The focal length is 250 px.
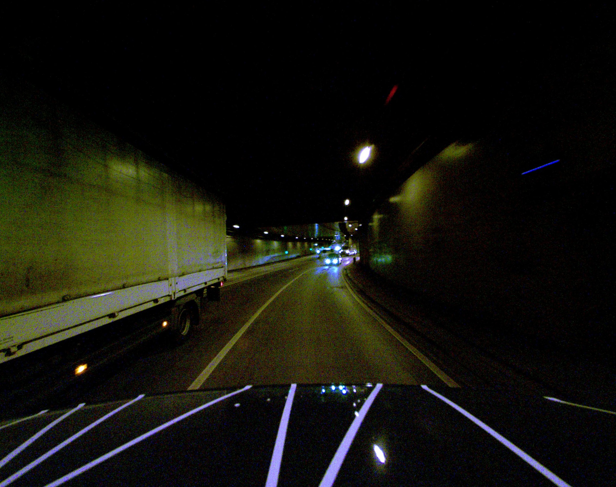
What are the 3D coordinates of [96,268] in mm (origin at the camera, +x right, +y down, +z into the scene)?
(-2096, 247, 2395)

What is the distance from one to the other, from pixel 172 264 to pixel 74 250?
1.66 meters

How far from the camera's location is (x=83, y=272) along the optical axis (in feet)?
7.37

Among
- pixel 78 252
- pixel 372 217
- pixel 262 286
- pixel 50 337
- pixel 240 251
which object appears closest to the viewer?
pixel 50 337

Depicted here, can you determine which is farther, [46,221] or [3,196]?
[46,221]

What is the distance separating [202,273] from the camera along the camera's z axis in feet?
16.2

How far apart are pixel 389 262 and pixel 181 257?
34.5 feet

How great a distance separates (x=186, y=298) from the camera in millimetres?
4264

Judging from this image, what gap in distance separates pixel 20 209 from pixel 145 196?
5.08 ft

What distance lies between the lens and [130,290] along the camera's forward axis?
2867 millimetres

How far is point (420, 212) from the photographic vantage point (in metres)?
8.25

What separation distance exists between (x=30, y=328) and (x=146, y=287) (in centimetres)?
140

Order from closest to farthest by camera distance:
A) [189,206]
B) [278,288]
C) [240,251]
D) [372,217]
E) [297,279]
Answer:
[189,206], [278,288], [297,279], [372,217], [240,251]

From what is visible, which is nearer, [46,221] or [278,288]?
[46,221]

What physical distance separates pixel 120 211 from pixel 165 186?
46.0 inches

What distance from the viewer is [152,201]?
3394 millimetres

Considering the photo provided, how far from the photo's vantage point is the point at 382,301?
844 centimetres

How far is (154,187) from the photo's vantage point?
3.41m

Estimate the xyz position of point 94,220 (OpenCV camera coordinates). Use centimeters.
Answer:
(-210, -23, 240)

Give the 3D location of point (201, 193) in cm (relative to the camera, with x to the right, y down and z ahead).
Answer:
(-213, -98, 503)

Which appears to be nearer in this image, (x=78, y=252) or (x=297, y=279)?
(x=78, y=252)

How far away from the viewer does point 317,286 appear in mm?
13207

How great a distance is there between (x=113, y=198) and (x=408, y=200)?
8.88 meters
